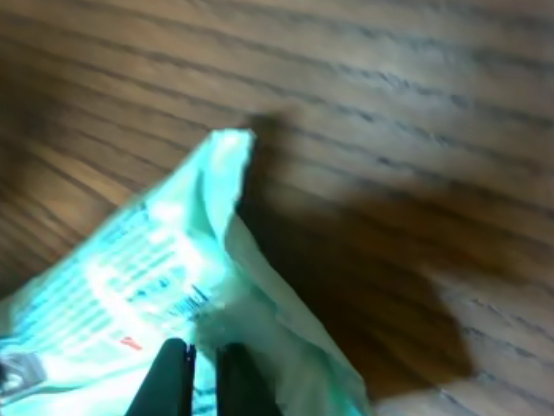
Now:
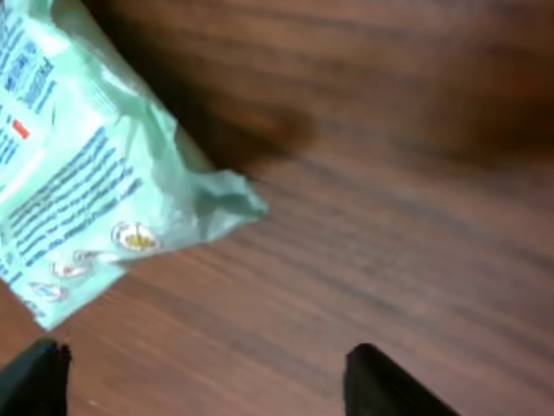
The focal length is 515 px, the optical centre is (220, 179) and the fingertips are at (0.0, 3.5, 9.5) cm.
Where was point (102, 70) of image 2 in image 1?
[276, 310]
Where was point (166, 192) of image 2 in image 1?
out of view
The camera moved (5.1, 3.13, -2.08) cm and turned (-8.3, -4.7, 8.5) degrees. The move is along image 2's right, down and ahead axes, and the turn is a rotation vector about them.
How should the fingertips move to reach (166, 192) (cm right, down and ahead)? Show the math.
Same point in image 1: out of view, so can't triangulate
Depth ≈ 11.4 cm
Right of the camera = (x - centre x) × depth / focal length = (166 - 220) × 11.4 / 515 = -1.2 cm
Down from the camera = (y - centre y) × depth / focal length = (192 - 179) × 11.4 / 515 = 0.3 cm
From the fingertips = (right, down, depth) - fingertips = (-1.2, 0.3, 11.4) - (0.0, 3.5, 9.5) = (-1.2, -3.2, 1.9) cm
Between the fingers? no
